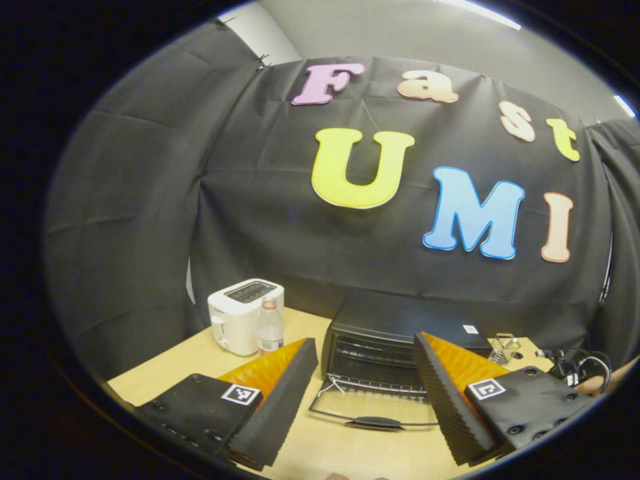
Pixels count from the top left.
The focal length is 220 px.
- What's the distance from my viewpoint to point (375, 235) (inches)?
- About 25.7 in.
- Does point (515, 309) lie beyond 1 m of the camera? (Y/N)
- N.
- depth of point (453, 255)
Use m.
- About 0.572 m.
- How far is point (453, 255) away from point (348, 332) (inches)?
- About 17.6 in.
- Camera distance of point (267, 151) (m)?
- About 0.757 m.
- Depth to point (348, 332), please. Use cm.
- About 35.8 cm.
